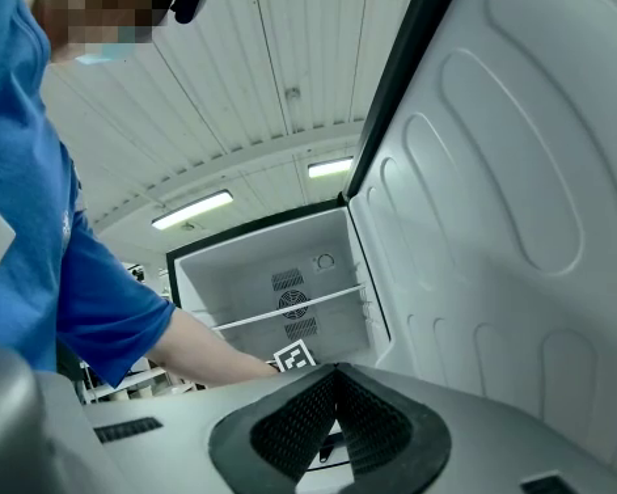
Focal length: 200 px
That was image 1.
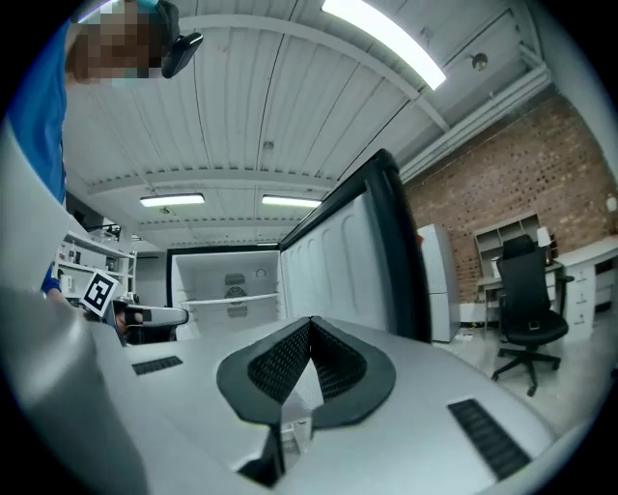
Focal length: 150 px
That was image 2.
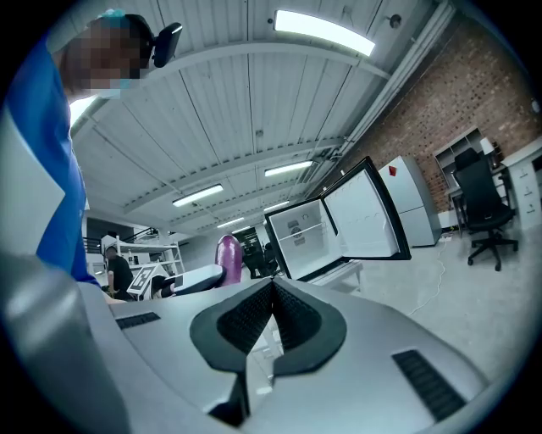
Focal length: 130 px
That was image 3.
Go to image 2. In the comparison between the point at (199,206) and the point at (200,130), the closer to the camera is the point at (200,130).
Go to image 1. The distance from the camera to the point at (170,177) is 226.2 centimetres.
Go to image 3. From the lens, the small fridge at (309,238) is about 63.5 centimetres away.
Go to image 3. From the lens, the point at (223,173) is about 272.9 centimetres away.
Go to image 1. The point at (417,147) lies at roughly 14.7 centimetres from the camera.
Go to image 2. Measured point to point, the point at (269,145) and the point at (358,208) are 216.0 centimetres apart.
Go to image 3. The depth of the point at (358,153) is 271.6 centimetres.
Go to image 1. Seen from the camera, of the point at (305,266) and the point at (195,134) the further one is the point at (195,134).
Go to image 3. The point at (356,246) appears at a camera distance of 47.9 centimetres.
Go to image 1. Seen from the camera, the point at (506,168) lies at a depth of 7.5 centimetres.
